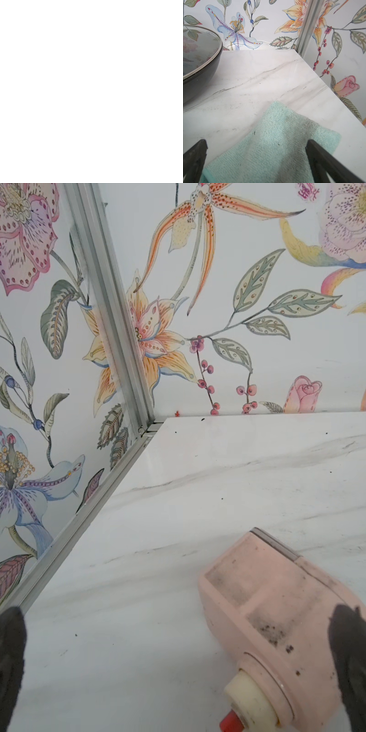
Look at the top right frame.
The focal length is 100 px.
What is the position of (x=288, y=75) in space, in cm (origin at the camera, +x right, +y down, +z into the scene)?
(4.0, -4.6, 32.6)

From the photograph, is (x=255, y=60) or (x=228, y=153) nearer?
(x=228, y=153)

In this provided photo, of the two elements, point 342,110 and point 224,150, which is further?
point 342,110

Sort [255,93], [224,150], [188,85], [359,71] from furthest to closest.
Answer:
1. [359,71]
2. [255,93]
3. [224,150]
4. [188,85]

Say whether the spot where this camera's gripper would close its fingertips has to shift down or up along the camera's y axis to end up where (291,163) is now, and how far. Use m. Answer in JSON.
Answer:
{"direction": "down", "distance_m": 0.030}

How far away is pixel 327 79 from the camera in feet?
1.30

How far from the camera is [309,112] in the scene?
241 millimetres

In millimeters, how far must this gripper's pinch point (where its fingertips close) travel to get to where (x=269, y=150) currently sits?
41

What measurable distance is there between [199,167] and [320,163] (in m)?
0.09

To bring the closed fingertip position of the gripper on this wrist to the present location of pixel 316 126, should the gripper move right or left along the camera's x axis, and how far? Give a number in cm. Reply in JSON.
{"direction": "right", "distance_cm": 7.0}

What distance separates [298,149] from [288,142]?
1.3cm

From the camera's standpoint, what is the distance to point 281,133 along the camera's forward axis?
0.471ft

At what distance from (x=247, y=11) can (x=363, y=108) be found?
45.5 centimetres

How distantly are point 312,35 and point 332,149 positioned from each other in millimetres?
426

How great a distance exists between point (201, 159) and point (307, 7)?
523mm

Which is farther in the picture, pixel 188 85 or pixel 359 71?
pixel 359 71

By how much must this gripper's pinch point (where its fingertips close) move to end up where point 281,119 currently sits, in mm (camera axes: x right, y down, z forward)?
(25, -10, 58)

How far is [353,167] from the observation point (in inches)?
7.16

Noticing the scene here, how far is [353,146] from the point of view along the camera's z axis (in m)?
0.21

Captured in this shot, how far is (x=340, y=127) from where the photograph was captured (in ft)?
0.76

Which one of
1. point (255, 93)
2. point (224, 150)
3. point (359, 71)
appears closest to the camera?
point (224, 150)

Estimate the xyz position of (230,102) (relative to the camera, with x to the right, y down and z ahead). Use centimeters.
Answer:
(-10.0, 2.3, 21.7)

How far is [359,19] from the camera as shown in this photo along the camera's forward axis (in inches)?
11.70

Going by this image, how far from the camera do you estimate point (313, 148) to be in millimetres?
94

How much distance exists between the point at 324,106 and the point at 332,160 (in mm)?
197

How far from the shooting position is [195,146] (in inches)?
2.96

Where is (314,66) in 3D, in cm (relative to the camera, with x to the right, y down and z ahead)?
(15.7, -9.6, 44.8)
